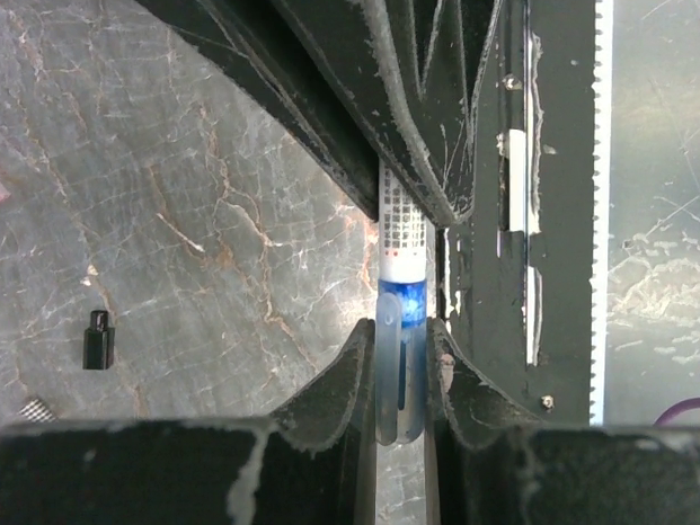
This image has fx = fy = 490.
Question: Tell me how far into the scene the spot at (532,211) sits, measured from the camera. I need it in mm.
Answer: approximately 330 millimetres

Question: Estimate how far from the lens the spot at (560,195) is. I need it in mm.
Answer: approximately 331 millimetres

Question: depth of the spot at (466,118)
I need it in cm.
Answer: approximately 10.0 centimetres

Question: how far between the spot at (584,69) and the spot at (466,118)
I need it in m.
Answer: approximately 0.285 metres

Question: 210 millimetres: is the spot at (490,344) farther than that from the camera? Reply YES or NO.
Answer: YES

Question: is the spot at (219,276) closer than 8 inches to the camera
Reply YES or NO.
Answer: NO

